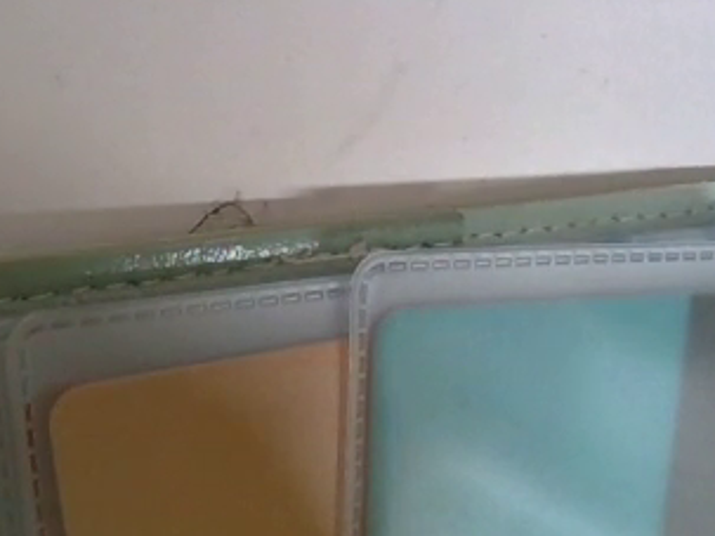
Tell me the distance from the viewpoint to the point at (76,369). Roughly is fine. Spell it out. eight centimetres
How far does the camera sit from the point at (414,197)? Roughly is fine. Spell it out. nine centimetres
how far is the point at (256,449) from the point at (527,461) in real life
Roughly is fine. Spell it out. three centimetres
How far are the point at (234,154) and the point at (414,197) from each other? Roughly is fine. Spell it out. two centimetres
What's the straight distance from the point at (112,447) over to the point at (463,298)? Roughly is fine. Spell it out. three centimetres
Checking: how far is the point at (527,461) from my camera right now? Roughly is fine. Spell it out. nine centimetres
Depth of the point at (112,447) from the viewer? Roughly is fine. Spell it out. eight centimetres
